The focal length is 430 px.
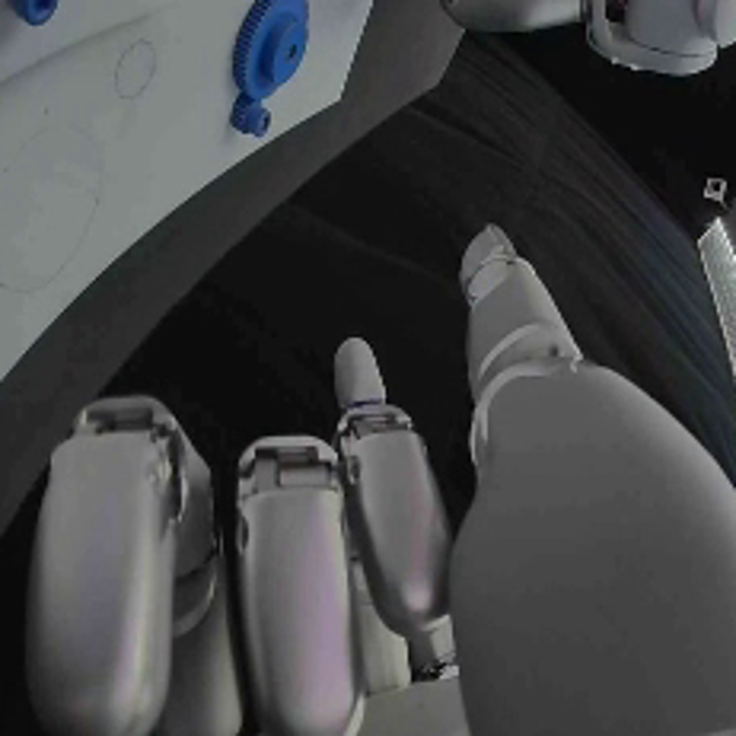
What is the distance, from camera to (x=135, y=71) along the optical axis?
0.527 ft

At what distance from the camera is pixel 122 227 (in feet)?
0.66

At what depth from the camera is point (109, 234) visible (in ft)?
0.64

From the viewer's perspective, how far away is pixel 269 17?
0.652ft

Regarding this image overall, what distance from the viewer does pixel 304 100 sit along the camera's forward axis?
0.29m
